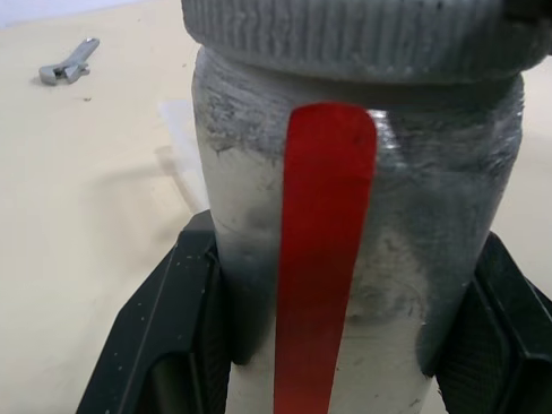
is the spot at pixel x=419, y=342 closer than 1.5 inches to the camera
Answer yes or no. No
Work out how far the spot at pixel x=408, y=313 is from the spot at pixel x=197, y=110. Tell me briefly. Looks like 1.6 inches.
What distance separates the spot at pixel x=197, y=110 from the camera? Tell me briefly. Estimated at 2.4 inches.
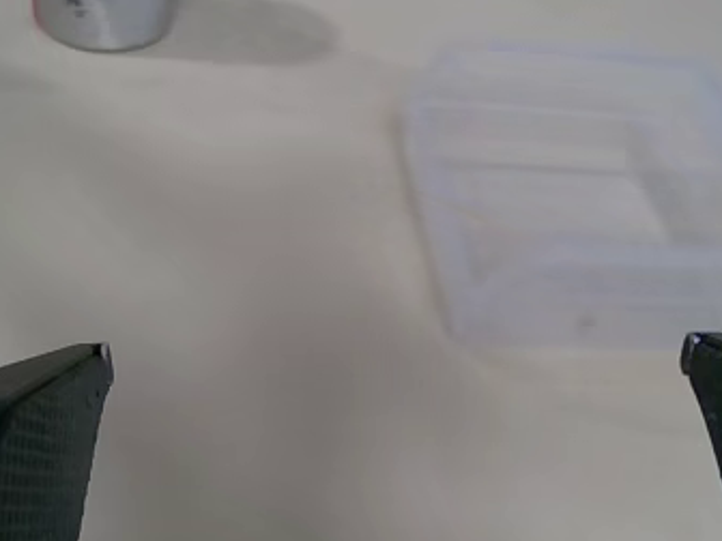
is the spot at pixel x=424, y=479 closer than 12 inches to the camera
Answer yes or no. Yes
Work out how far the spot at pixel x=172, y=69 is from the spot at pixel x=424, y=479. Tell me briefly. Looks like 7.1 inches.
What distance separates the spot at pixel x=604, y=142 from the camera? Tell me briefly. Estimated at 12.4 inches.
